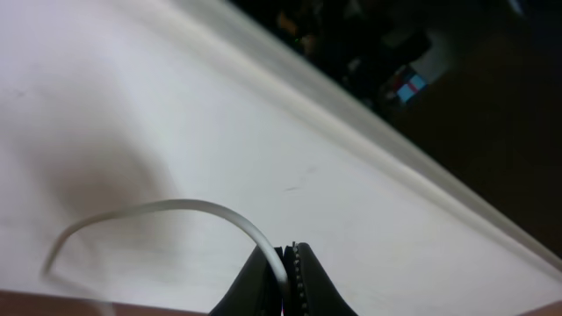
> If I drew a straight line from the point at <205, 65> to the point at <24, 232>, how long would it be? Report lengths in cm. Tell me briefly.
I'd say 23.4 centimeters.
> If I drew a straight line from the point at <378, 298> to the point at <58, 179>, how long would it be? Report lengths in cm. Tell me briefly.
I'd say 49.7 centimeters.
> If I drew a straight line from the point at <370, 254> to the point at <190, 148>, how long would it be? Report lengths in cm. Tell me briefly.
I'd say 28.3 centimeters.
